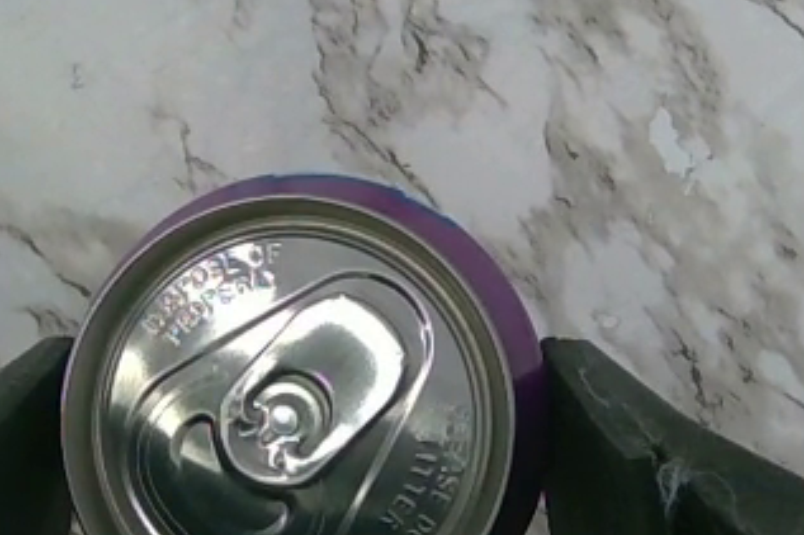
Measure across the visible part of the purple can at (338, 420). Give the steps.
Real span ≈ 5.8 cm
Edge pixels: (64, 420), (544, 420)
Apparent span = 544 − 64 = 480 px
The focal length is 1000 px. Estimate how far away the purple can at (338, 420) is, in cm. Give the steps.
Depth = focal length × real span / apparent span = 1000 × 5.8 / 480 = 12.1 cm
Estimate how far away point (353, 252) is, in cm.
12.0
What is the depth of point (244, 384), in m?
0.118
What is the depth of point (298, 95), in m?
0.242
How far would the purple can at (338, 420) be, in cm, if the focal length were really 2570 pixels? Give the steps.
Depth = focal length × real span / apparent span = 2570 × 5.8 / 480 = 31.1 cm
